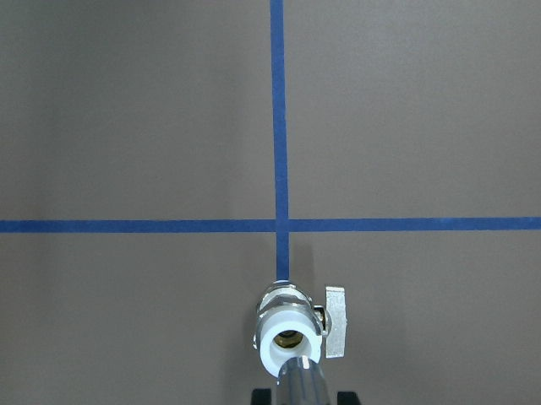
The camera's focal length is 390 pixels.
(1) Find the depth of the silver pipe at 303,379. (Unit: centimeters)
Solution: About 16.1 cm.
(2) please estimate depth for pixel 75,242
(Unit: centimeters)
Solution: About 30.9 cm.
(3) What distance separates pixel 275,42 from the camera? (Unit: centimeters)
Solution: About 30.2 cm.
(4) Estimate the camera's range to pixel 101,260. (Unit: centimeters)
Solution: About 30.9 cm.
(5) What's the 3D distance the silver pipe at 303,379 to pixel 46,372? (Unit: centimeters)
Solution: About 25.5 cm.
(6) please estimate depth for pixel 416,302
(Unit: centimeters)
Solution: About 30.5 cm.
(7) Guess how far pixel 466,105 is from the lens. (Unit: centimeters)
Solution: About 30.0 cm.
